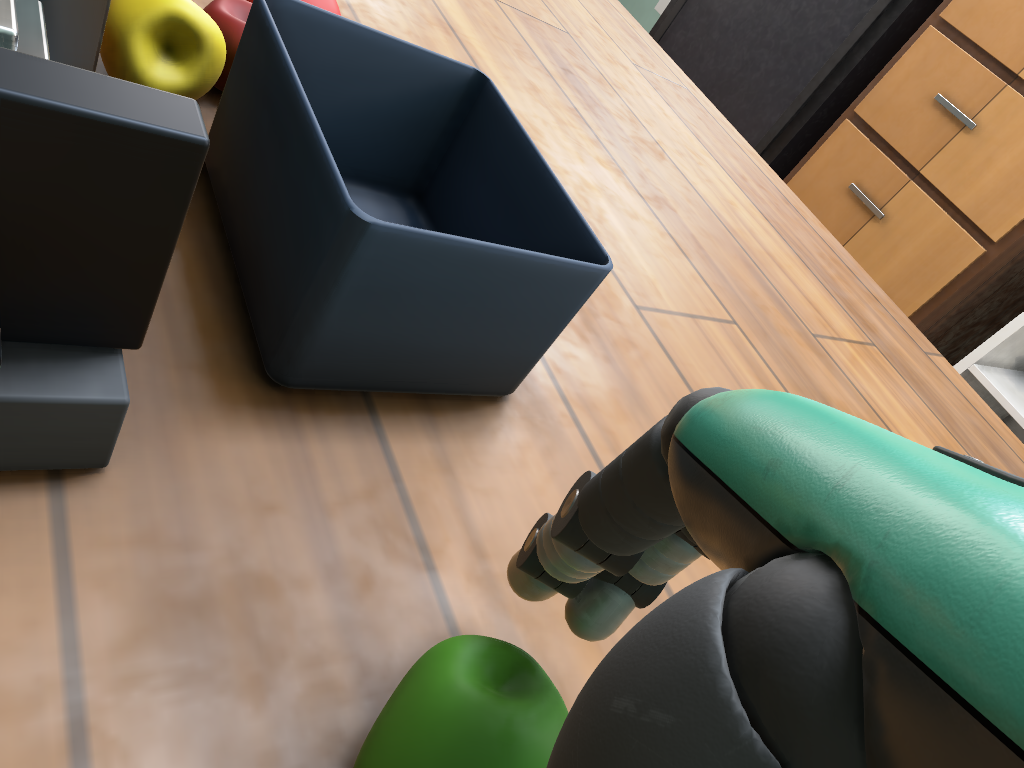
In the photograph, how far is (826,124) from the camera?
265.5 centimetres

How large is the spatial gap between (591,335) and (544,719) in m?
0.299

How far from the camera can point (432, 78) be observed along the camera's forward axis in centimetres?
40.1

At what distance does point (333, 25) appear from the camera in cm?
35.7

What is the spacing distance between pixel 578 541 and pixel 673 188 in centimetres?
61.6

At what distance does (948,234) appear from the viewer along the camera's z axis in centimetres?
220.6

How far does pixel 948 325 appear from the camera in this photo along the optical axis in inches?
94.05

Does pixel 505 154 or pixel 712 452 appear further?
pixel 505 154

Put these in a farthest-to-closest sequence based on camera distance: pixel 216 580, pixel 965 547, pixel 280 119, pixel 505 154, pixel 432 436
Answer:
pixel 505 154, pixel 432 436, pixel 280 119, pixel 216 580, pixel 965 547

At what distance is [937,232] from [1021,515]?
8.217 ft

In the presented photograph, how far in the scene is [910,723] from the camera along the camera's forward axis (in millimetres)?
74

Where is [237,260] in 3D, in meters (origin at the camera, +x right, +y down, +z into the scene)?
(-0.120, -0.054, 0.331)

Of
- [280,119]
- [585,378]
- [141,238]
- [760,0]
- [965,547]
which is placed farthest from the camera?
[760,0]

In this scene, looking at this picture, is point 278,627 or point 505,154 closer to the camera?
point 278,627

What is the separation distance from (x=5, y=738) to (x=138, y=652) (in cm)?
3.6

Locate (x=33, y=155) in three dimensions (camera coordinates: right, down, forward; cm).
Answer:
(-11.2, -5.3, 17.6)

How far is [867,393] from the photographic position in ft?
2.149

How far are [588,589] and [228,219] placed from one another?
23.0cm

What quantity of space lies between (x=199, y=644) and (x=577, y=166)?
0.526 m

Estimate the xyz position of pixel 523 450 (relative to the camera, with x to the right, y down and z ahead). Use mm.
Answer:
(5, 32, 360)

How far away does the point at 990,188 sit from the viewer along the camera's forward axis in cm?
212.6

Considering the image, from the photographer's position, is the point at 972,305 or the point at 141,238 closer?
the point at 141,238

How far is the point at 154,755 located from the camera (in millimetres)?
198
